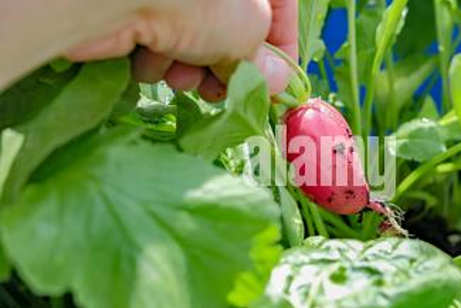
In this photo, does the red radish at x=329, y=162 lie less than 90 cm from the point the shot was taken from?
Yes.

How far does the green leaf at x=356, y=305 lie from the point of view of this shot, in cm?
49.6 cm.

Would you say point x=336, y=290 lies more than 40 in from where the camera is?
No.

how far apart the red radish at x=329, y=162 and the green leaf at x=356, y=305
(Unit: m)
0.123 m.

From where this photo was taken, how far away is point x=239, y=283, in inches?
18.9 in.

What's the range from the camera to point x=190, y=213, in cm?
47.6 cm.

